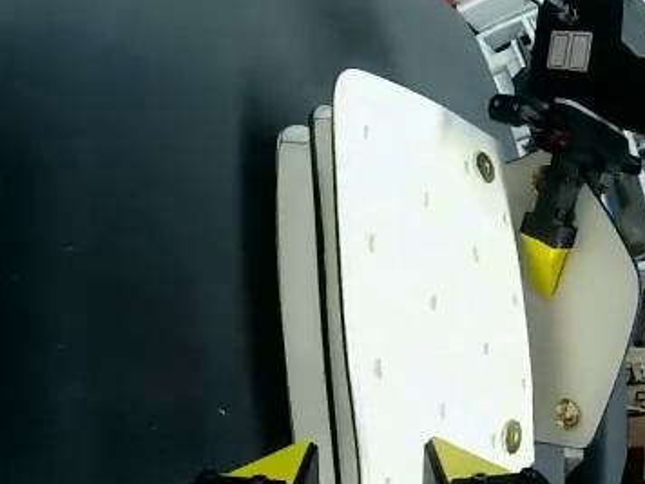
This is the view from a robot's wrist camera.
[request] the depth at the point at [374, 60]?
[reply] I'd estimate 12 in.
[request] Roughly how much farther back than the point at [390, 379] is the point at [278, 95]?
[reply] Something like 4 in.
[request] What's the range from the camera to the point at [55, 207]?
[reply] Depth: 5 in.
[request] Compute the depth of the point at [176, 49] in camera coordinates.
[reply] It's about 7 in away.
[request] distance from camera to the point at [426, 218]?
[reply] About 6 in from the camera.
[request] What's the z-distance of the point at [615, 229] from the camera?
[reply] I'd say 6 in.
